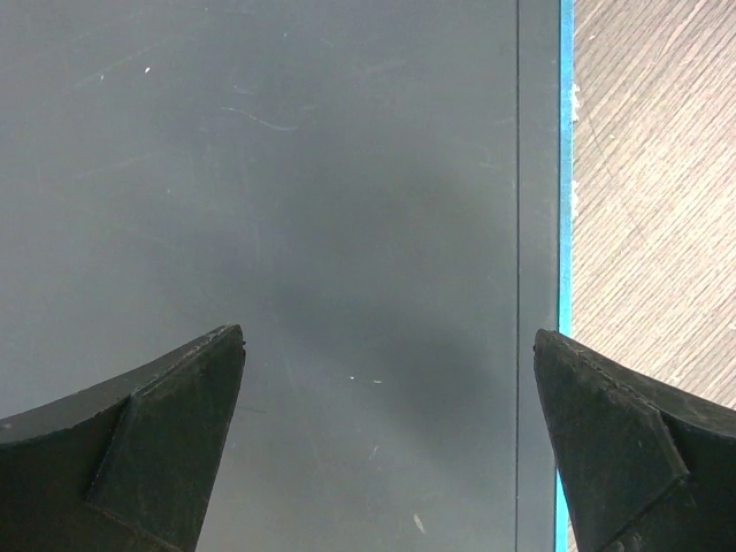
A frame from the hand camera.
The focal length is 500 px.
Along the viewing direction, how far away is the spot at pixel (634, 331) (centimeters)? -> About 22.4 cm.
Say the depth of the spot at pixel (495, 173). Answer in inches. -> Approximately 7.4 in.
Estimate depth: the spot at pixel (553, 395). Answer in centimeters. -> 13.0 cm, roughly.
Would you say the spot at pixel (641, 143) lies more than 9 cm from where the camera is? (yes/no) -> yes
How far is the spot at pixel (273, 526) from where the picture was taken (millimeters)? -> The camera is 212 mm from the spot at pixel (273, 526).
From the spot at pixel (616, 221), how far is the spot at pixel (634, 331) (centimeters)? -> Best guess: 5.2 cm.
